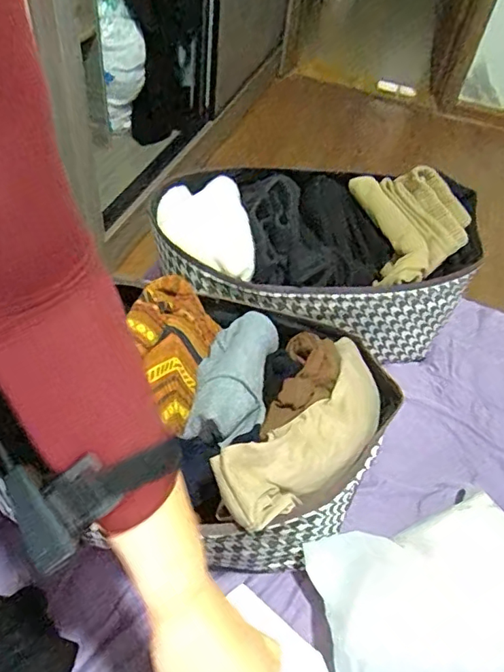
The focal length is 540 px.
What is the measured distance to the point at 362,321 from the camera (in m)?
0.81

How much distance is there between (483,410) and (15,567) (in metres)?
0.72

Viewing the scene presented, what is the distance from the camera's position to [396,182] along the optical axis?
880 mm

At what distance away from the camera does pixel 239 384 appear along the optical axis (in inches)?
23.94

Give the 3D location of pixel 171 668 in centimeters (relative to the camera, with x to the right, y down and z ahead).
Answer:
(-5.2, 21.3, 32.2)

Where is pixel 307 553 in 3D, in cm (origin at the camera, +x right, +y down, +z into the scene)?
(6.3, 25.3, 60.3)

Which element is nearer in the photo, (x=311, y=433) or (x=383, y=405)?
(x=311, y=433)

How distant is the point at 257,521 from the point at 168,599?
0.18 m

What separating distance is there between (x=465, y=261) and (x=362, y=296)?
23.1 centimetres

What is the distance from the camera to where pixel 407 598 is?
0.59 meters

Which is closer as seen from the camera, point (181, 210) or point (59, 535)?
point (59, 535)

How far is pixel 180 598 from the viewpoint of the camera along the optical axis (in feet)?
1.08

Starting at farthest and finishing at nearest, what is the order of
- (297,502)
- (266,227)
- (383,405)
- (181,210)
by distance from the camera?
(181,210) → (266,227) → (383,405) → (297,502)

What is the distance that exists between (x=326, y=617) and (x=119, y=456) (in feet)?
1.24

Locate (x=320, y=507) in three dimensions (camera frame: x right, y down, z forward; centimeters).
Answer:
(7.1, 18.2, 55.1)

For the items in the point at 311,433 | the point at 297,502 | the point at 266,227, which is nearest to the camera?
the point at 297,502

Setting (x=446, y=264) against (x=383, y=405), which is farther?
(x=446, y=264)

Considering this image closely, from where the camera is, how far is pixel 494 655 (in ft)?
1.82

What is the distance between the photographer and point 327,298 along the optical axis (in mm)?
750

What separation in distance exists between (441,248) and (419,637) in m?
0.53

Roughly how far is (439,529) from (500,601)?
9.8 centimetres

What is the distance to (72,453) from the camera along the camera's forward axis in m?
0.31

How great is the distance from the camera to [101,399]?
0.31m
